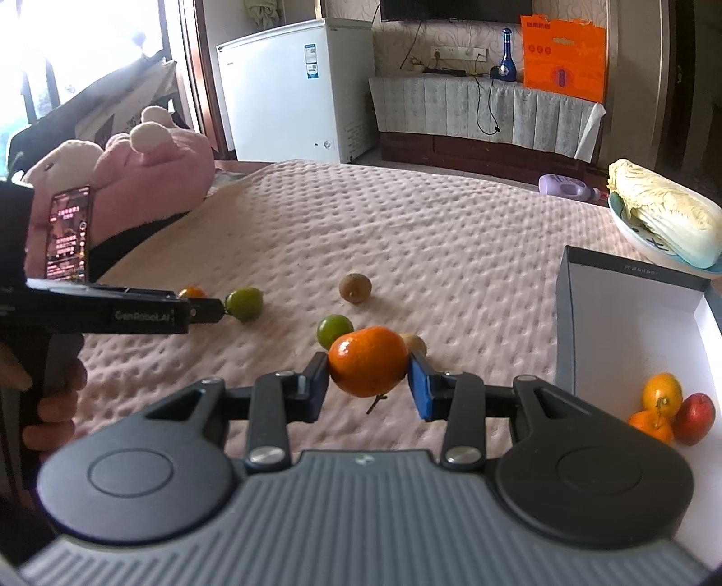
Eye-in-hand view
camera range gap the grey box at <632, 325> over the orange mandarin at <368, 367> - 0.093 m
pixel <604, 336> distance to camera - 0.213 m
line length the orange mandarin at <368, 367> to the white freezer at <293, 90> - 1.840 m
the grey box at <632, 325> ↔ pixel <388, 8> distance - 2.146 m
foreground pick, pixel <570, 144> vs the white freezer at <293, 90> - pixel <570, 144>
